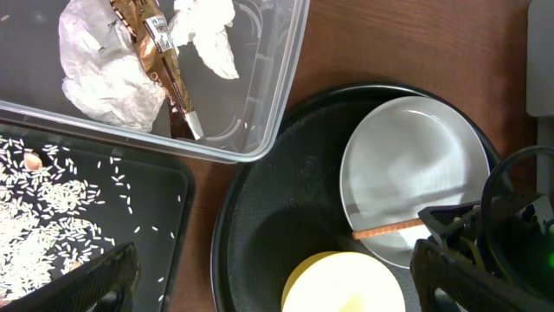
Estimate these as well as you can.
[request] Give me the depth of the white napkin near column 209, row 31.
[reply] about 26 cm
[request] Give the depth of the brown-gold wrapper near column 156, row 48 relative to the camera.
[reply] about 24 cm
[request] Tell me how far into the scene the grey-white plate near column 407, row 165 sits, measured from the camera.
[reply] about 33 cm
[request] How far are the brown-gold wrapper near column 156, row 48 and pixel column 297, row 273 from each other?
[reply] about 24 cm
[request] What distance separates the white napkin near column 209, row 31 from pixel column 331, row 173?
[reply] about 19 cm
[request] In three-dimensional space, how far apart are the grey-white plate near column 407, row 165 and pixel column 286, row 61?
[reply] about 21 cm
[request] Pixel column 228, row 22 or pixel column 331, row 173: which one is nearer the camera?
[reply] pixel column 228, row 22
[request] Say the depth of pixel column 278, row 33.
[reply] about 29 cm
